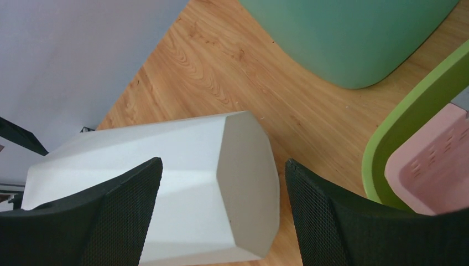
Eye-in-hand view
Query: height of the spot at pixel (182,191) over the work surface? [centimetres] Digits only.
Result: 16.8
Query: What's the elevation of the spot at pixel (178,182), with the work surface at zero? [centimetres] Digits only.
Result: 17.0
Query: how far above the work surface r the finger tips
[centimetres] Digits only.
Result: 19.9
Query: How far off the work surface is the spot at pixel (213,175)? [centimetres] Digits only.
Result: 16.3
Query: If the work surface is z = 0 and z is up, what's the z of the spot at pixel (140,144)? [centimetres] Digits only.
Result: 17.3
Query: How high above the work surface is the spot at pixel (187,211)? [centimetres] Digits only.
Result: 16.1
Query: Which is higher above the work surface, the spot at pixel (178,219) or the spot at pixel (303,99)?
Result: spot at pixel (178,219)
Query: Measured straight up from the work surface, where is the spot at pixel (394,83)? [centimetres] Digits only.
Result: 0.0
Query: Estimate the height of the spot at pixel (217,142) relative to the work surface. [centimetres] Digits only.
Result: 15.8
